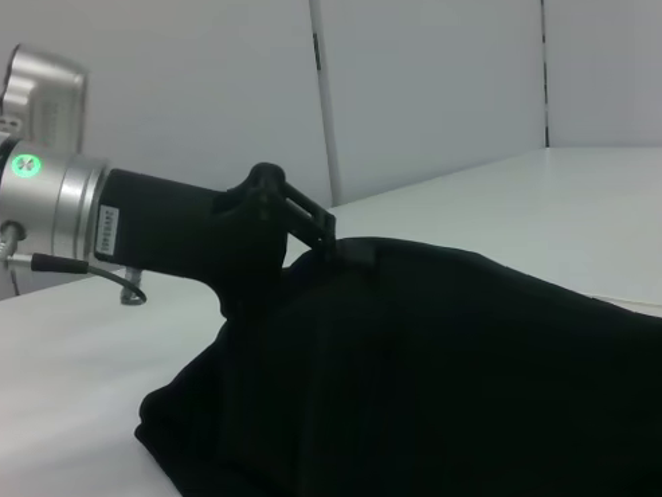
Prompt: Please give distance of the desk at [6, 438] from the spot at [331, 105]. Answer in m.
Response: 0.678 metres

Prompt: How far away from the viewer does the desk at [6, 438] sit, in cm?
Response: 45.9 centimetres

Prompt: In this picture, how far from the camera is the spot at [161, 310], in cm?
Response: 67.0 centimetres

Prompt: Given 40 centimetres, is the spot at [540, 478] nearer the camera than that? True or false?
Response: true

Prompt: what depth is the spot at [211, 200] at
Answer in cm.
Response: 40.6 centimetres

